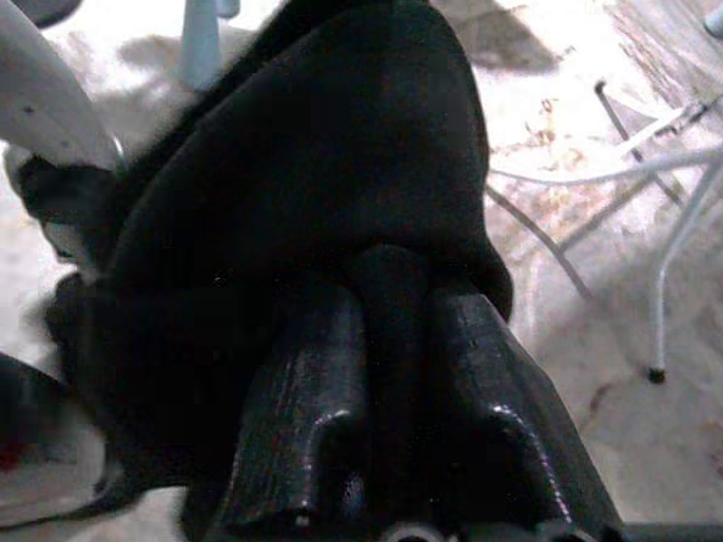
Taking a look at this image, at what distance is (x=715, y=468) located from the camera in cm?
93.4

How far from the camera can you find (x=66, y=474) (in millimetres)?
324

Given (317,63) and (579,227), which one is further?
(579,227)

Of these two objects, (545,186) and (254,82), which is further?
(545,186)

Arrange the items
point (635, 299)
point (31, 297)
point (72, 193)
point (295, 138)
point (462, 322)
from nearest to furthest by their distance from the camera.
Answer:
point (462, 322), point (295, 138), point (72, 193), point (31, 297), point (635, 299)

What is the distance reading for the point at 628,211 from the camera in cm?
112.6

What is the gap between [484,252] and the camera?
0.281 ft

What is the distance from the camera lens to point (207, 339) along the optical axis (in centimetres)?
8.8

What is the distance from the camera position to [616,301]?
1.012m

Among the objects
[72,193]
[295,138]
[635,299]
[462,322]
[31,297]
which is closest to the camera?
[462,322]

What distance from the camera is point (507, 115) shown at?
114.9cm

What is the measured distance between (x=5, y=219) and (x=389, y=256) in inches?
36.27

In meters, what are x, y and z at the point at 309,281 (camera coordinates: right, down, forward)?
(-0.008, 0.002, 0.080)

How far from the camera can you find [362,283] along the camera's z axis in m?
0.077

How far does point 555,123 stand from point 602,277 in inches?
15.51

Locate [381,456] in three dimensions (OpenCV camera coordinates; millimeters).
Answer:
(2, 24, 64)

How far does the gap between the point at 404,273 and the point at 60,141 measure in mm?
420

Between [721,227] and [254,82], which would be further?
[721,227]

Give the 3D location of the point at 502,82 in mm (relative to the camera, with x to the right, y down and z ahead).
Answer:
(338, -453, 1191)

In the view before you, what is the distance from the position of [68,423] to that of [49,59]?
0.861 ft

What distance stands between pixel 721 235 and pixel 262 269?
54.36 inches

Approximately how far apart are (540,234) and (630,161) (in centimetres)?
34.1

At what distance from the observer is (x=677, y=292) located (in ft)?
3.494
